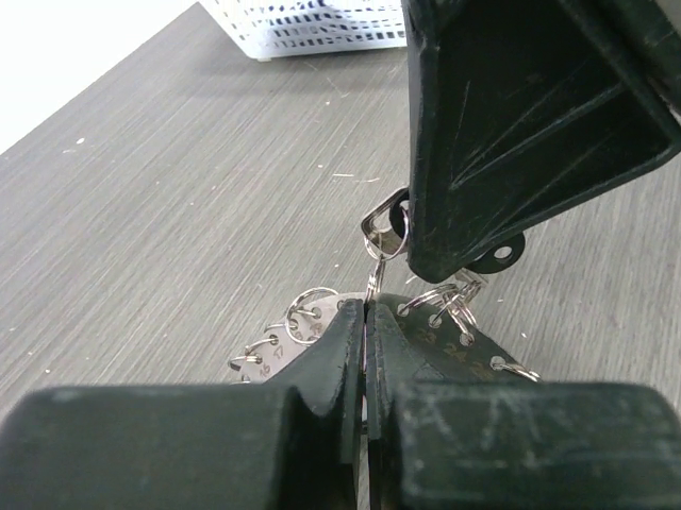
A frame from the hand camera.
(1) Which one is closer to the lens, the spot at pixel [93, 100] or the spot at pixel [435, 81], in this image?
Solution: spot at pixel [435, 81]
(2) Who's farther from the camera here, the spot at pixel [583, 300] or the spot at pixel [469, 193]?
Solution: spot at pixel [583, 300]
(3) What's the z-distance of the spot at pixel [311, 284] from the camera (cm)?
Solution: 28.6
(4) Along the viewing direction, how far away is the spot at pixel [599, 208] (cm)?
Solution: 25.7
(5) Compute the norm of the vector from the spot at pixel [435, 81] to the spot at pixel [599, 208]. Use cm.
Solution: 20.6
(6) From this vantage point, how far off is the spot at pixel [432, 249] (cm)?
Solution: 13.7
(7) How far is the spot at pixel [311, 284] from the spot at pixel [469, 193] (cm)?
Solution: 17.4
(8) How far off is the spot at pixel [583, 300] from the spot at pixel [93, 100] (cm)?
Solution: 57.7
